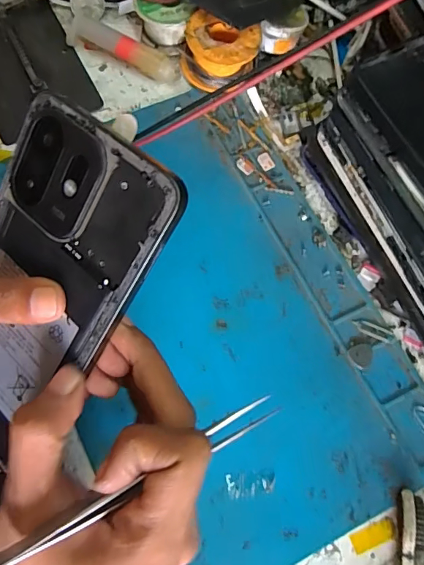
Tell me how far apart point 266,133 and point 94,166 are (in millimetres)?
207

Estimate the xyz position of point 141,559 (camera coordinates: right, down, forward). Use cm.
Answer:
(-2.4, 8.9, 14.2)

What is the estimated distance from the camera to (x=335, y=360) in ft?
0.939

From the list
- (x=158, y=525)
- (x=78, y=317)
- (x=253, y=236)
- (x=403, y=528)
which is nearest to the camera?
(x=158, y=525)

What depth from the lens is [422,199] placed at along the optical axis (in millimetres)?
254

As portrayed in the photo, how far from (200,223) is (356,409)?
14.9 centimetres

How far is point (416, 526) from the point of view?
25.8 centimetres

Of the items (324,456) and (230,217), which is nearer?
(324,456)

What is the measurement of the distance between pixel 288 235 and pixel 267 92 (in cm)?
11.5

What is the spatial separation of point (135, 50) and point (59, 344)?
9.95 inches

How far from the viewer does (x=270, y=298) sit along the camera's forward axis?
0.292m

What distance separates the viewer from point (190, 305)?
28.6 centimetres

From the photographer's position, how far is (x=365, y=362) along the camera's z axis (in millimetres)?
290

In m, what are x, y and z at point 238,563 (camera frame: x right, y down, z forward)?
(0.012, 0.150, 0.247)

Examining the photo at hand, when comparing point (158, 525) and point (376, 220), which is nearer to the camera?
point (158, 525)

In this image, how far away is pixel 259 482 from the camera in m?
0.261

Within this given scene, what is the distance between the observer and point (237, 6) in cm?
30.7

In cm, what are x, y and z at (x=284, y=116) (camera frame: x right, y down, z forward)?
(5.1, -12.4, 33.7)

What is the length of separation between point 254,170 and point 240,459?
0.191 meters

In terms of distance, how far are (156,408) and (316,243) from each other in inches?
7.19

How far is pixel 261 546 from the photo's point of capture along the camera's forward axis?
251 millimetres

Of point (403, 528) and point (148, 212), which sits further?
point (403, 528)

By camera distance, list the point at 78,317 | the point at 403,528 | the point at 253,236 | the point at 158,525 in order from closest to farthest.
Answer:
the point at 158,525 → the point at 78,317 → the point at 403,528 → the point at 253,236
